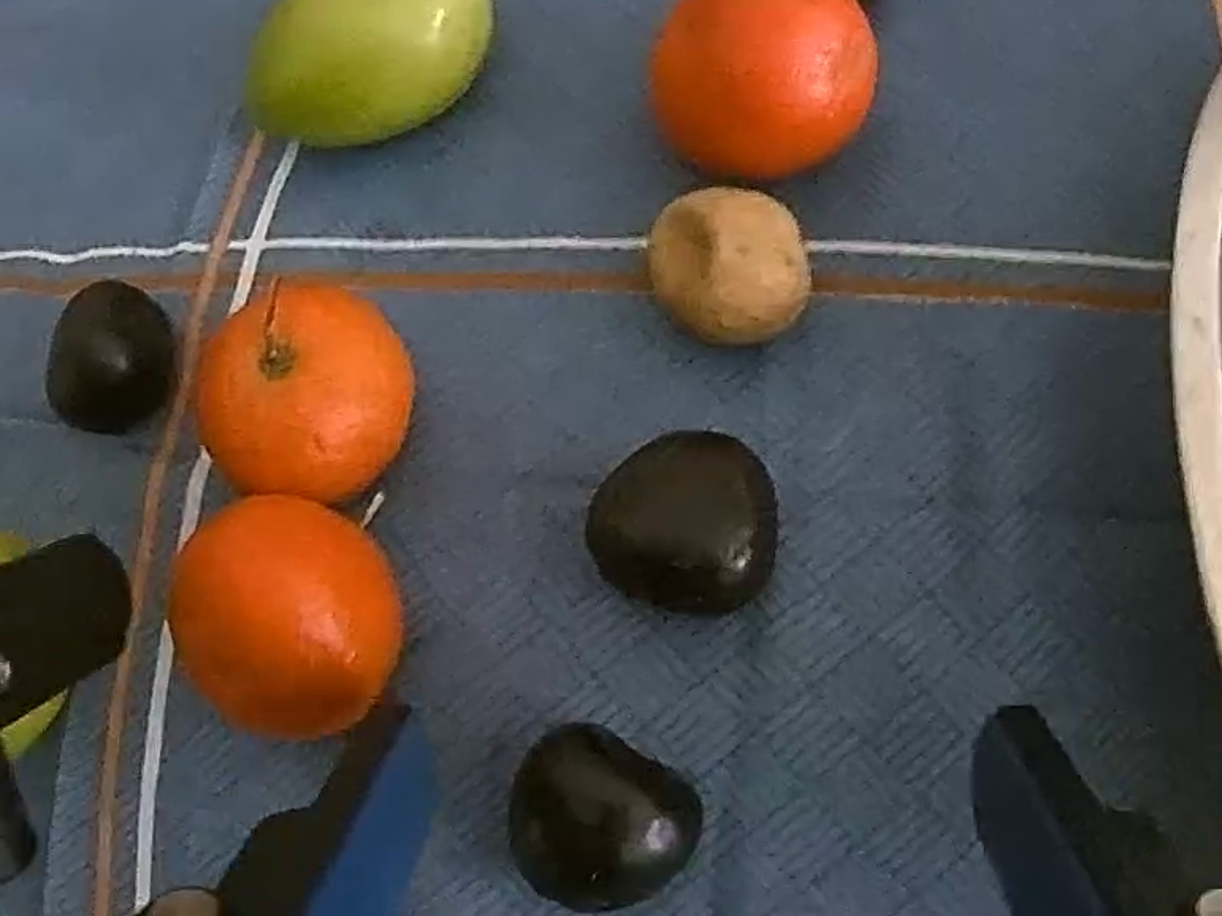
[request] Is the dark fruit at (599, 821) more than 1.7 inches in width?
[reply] No
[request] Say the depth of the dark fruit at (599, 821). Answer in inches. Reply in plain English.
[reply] Approximately 4.6 inches.
